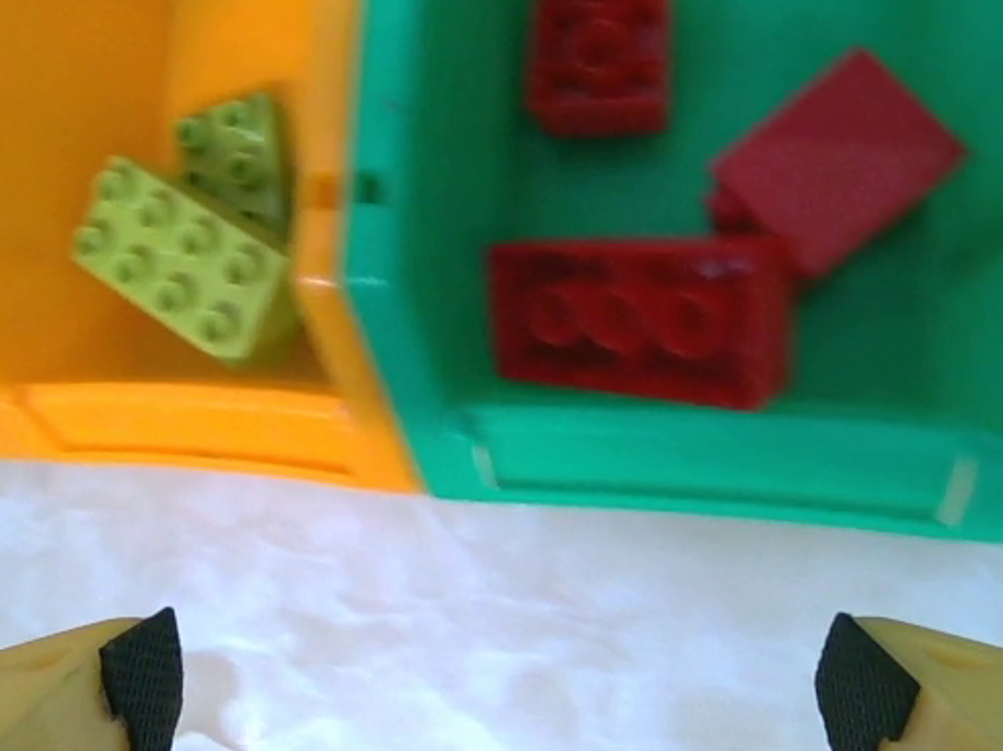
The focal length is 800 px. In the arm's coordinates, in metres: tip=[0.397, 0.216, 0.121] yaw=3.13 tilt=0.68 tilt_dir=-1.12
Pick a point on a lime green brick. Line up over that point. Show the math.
Lime green brick: at (187, 258)
Going straight down, the gripper lands at: (643, 562)
Offset right in the picture ~ -0.104 m
Offset up in the picture ~ 0.075 m
Picture right, in the arm's axes = (cos(yaw), sin(yaw)) = (cos(3.13), sin(3.13)) = (-1.000, 0.012)
Picture up, in the arm's axes = (-sin(yaw), cos(yaw)) = (-0.012, -1.000)
Move = offset right * picture right + offset up * picture up = -0.104 * (-1.000, 0.012) + 0.075 * (-0.012, -1.000) = (0.103, -0.076) m
Target = tip + move = (0.397, 0.216) + (0.103, -0.076) = (0.500, 0.140) m
Distance to move = sqrt(0.103**2 + (-0.076)**2) = 0.128 m
Lined up before moving (within 0.02 m)? 0.128 >= 0.02, so no
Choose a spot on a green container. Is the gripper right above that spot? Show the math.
Green container: at (967, 354)
Going straight down, the gripper lands at: (643, 562)
Offset right in the picture ~ 0.069 m
Offset up in the picture ~ 0.045 m
Picture right, in the arm's axes = (cos(yaw), sin(yaw)) = (cos(3.13), sin(3.13)) = (-1.000, 0.012)
Picture up, in the arm's axes = (-sin(yaw), cos(yaw)) = (-0.012, -1.000)
Move = offset right * picture right + offset up * picture up = 0.069 * (-1.000, 0.012) + 0.045 * (-0.012, -1.000) = (-0.070, -0.044) m
Target = tip + move = (0.397, 0.216) + (-0.070, -0.044) = (0.327, 0.172) m
Distance to move = sqrt((-0.070)**2 + (-0.044)**2) = 0.083 m
Lined up (within 0.02 m)? 0.083 >= 0.02, so no
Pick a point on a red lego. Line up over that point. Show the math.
Red lego: at (602, 45)
Going straight down, the gripper lands at: (643, 562)
Offset right in the picture ~ -0.001 m
Offset up in the picture ~ 0.121 m
Picture right, in the arm's axes = (cos(yaw), sin(yaw)) = (cos(3.13), sin(3.13)) = (-1.000, 0.012)
Picture up, in the arm's axes = (-sin(yaw), cos(yaw)) = (-0.012, -1.000)
Move = offset right * picture right + offset up * picture up = -0.001 * (-1.000, 0.012) + 0.121 * (-0.012, -1.000) = (0.000, -0.121) m
Target = tip + move = (0.397, 0.216) + (0.000, -0.121) = (0.397, 0.095) m
Distance to move = sqrt(0.000**2 + (-0.121)**2) = 0.121 m
Lined up before moving (within 0.02 m)? 0.121 >= 0.02, so no
